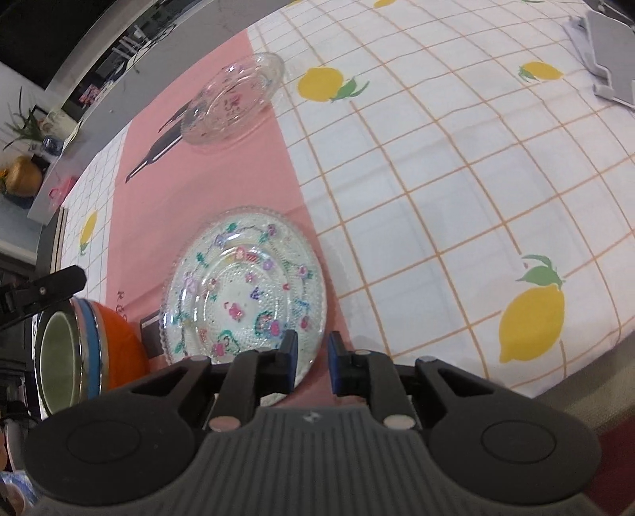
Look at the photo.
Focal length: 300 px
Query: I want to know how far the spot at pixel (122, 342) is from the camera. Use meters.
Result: 0.206 m
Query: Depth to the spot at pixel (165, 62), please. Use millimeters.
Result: 1141 mm
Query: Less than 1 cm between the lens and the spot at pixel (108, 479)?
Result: no
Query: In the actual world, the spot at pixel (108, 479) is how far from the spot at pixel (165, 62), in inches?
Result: 68.2 in
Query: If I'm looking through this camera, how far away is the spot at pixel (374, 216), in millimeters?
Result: 193 mm
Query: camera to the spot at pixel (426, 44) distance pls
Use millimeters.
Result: 216 mm
